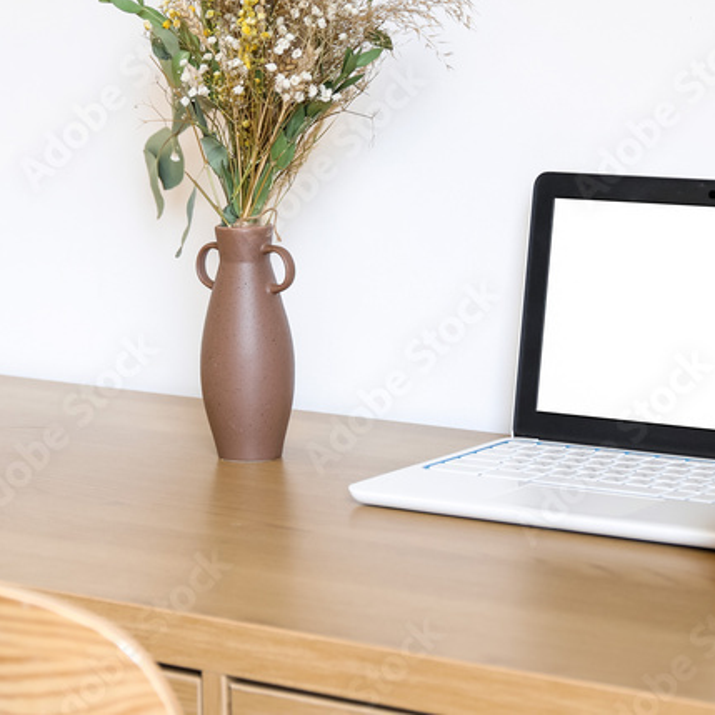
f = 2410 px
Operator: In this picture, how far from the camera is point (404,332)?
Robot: 188.3 cm
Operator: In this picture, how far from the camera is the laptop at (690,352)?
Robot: 169.6 cm
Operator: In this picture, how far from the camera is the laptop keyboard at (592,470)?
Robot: 165.7 cm
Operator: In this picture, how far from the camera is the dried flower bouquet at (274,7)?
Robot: 170.9 cm
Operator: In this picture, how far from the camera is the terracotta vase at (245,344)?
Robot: 173.0 cm
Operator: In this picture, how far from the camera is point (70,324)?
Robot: 203.2 cm
